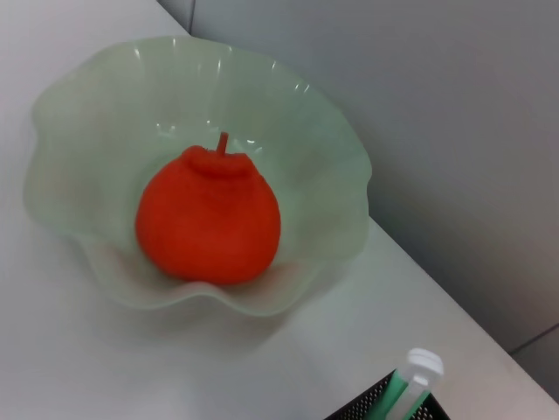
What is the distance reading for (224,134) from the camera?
0.33 metres

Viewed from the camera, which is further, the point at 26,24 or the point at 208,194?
the point at 26,24

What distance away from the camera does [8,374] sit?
11.23 inches

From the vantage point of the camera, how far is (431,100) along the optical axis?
0.35m

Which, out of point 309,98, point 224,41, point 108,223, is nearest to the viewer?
point 108,223

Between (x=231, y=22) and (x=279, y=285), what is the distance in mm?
247

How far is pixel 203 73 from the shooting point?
402 mm

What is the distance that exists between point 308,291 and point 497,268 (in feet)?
0.46

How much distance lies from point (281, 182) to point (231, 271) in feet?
0.37

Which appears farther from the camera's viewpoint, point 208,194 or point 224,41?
point 224,41

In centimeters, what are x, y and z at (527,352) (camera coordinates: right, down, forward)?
(18.9, 11.0, 41.6)

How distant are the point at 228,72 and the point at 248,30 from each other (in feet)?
0.19

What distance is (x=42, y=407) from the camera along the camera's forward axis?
281mm

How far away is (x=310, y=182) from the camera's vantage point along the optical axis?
0.39 meters

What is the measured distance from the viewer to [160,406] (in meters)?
0.30

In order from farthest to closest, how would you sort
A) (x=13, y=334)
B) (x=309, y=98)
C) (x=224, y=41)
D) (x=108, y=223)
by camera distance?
(x=224, y=41)
(x=309, y=98)
(x=108, y=223)
(x=13, y=334)

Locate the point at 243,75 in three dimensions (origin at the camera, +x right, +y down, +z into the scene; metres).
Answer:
(-0.033, -0.104, 0.409)

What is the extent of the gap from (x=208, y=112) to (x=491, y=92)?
0.681ft

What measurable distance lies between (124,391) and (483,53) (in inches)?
10.99

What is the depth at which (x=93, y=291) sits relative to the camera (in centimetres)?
32.4

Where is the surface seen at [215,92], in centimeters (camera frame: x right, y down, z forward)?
(-5.4, -9.2, 41.0)

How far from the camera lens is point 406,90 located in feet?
1.17

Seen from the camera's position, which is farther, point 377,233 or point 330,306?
point 377,233
